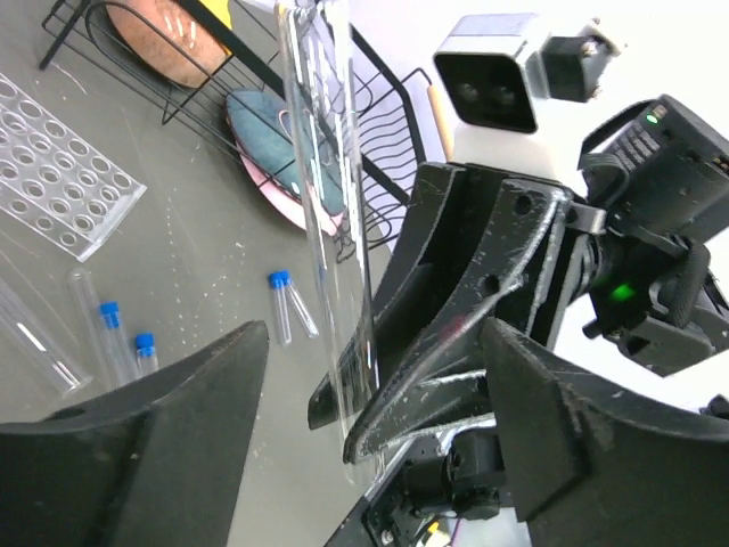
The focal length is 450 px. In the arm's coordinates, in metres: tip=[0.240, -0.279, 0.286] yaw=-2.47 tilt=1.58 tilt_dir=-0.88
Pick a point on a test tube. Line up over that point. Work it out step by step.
Test tube: at (66, 376)
Spot straight below the gripper: (364, 335)
Error right in the image ≈ -0.022 m
Error up in the image ≈ 0.064 m (measured in the arm's xy plane; from this camera angle, the point appears below the landing spot)
Image right, in the arm's axes = (cos(yaw), sin(yaw)) = (cos(-2.47), sin(-2.47)) = (-0.783, -0.622)
Image up, in the arm's axes = (-sin(yaw), cos(yaw)) = (0.622, -0.783)
Move = error right * image right + error up * image up = -0.022 * (-0.783, -0.622) + 0.064 * (0.622, -0.783) = (0.057, -0.036) m
Target = tip + move = (0.240, -0.279) + (0.057, -0.036) = (0.297, -0.315) m
Length of the move = sqrt(0.057^2 + (-0.036)^2) = 0.067 m
Lined up to begin with (within 0.02 m)? 0.067 >= 0.02, so no
